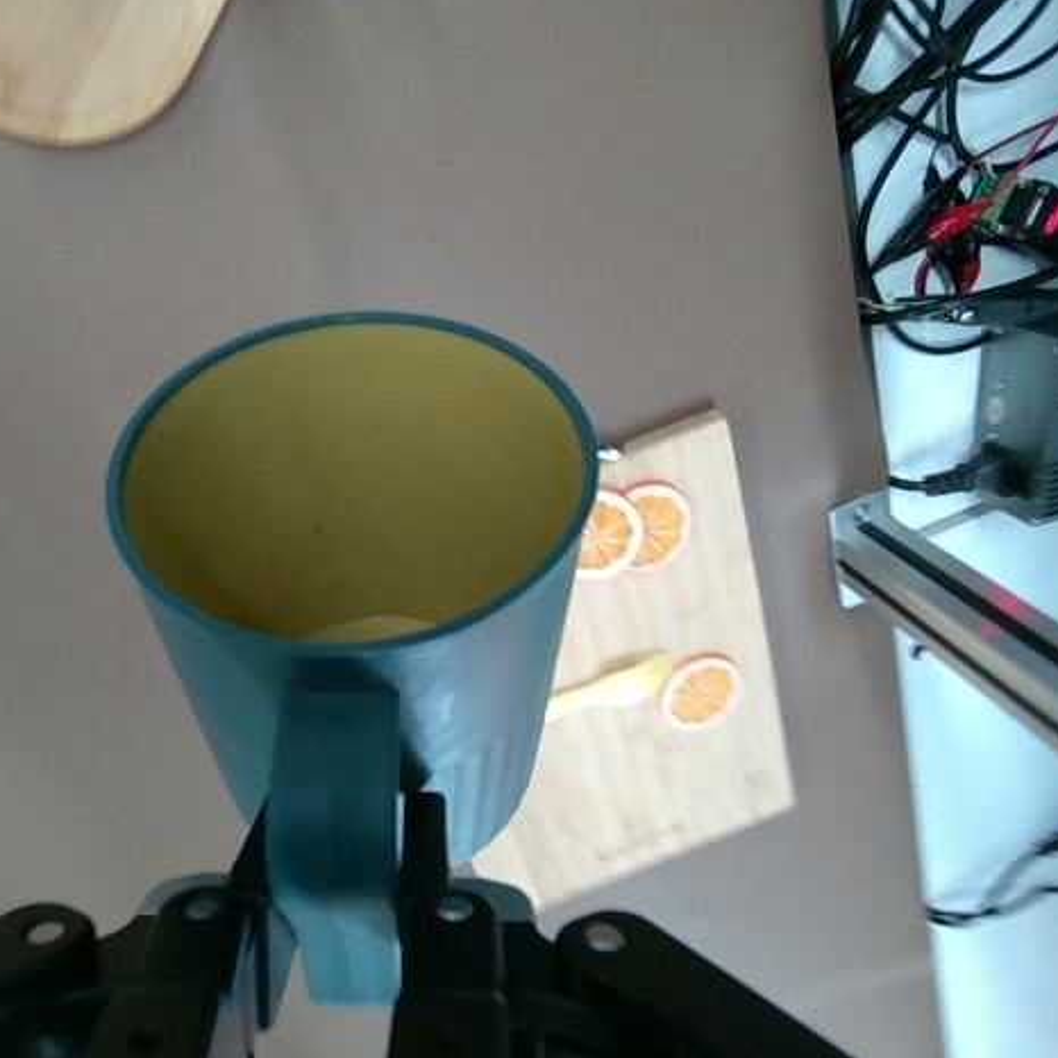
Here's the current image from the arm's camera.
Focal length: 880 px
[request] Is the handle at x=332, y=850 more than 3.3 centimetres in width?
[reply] no
